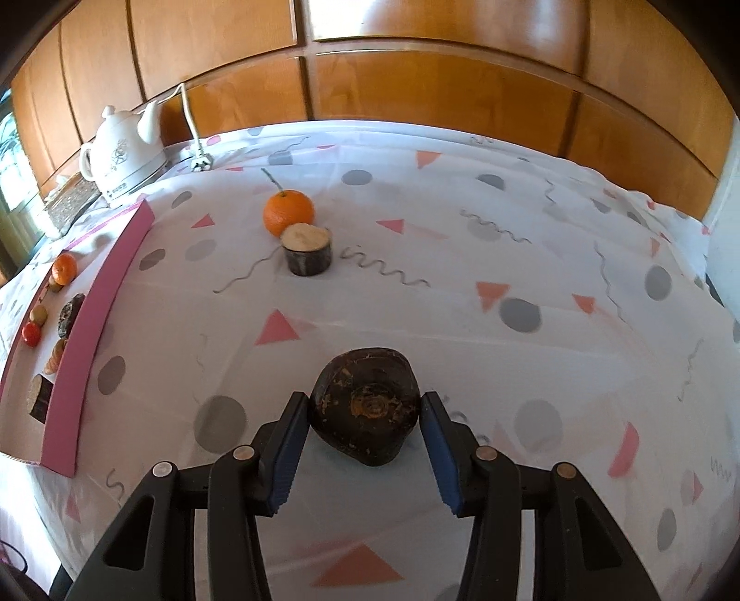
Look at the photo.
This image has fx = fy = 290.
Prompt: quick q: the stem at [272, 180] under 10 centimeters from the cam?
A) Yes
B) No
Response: B

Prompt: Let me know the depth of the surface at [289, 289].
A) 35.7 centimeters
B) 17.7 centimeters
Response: B

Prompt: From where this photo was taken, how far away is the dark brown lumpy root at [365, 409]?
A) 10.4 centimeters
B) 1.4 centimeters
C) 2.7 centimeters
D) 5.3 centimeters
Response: A

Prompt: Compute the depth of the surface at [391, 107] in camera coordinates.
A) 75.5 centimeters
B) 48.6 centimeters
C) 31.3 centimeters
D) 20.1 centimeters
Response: C

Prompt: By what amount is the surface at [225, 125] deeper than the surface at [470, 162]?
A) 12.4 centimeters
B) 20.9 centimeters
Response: A

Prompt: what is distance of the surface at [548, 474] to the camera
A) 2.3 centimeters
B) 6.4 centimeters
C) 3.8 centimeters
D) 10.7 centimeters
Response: B

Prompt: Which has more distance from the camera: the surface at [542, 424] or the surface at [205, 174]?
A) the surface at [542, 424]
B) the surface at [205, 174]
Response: B

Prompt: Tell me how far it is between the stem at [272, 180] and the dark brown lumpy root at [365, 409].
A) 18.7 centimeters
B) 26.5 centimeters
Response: B

